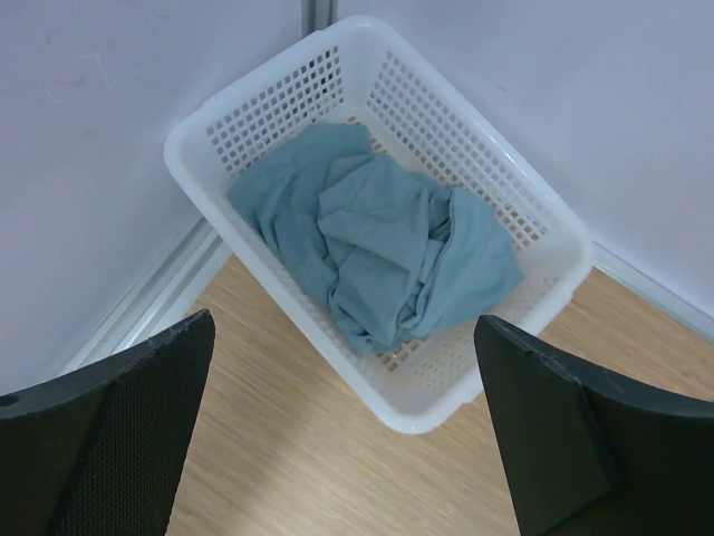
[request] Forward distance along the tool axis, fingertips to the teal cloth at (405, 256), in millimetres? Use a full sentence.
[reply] Looking down the gripper's axis, the fingertips are behind the teal cloth at (405, 256) by 188 mm.
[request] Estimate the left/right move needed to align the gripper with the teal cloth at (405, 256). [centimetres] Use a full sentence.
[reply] With respect to the gripper tips, the lateral displacement of the teal cloth at (405, 256) is 4.9 cm to the right.
